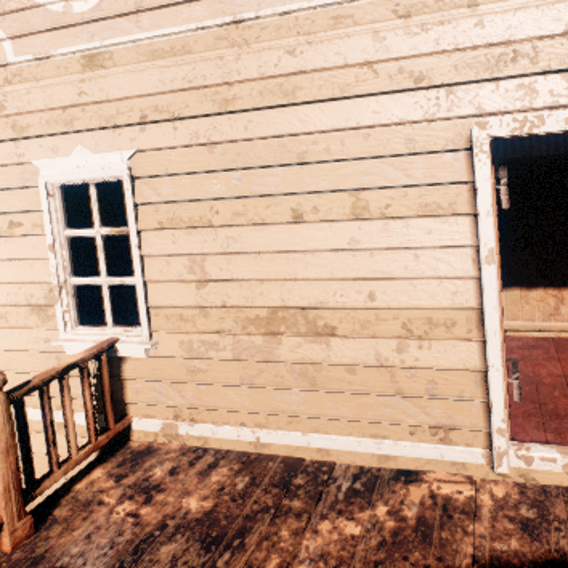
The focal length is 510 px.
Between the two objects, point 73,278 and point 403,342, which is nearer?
point 403,342

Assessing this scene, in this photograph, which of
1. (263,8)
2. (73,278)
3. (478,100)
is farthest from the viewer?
(73,278)

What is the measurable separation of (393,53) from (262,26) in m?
0.99

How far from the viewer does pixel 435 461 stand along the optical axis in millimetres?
3847

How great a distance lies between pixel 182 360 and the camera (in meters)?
4.48

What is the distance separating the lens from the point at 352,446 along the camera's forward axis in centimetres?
406

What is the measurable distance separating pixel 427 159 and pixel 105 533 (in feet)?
10.6

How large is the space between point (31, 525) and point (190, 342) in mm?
1521

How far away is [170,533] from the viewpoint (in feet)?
12.0

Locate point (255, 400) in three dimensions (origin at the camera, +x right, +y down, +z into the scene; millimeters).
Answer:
(-202, 875, 4289)

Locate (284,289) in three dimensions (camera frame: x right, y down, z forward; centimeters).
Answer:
(2, 2, 394)

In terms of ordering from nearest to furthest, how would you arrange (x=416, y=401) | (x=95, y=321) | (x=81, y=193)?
(x=416, y=401)
(x=95, y=321)
(x=81, y=193)

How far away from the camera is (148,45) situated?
3.84 metres

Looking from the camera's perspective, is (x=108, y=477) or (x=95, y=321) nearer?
(x=108, y=477)

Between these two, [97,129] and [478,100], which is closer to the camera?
[478,100]

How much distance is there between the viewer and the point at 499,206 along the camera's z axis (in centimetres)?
539

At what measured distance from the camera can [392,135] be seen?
3331 mm

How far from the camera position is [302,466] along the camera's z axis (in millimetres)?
4175

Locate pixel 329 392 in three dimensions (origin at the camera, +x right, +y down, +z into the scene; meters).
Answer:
(0.36, 0.78, 4.03)

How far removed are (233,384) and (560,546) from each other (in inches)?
95.2

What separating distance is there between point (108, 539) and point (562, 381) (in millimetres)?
3784

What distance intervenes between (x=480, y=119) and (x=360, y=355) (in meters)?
1.86

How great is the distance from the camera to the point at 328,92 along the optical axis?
11.2ft
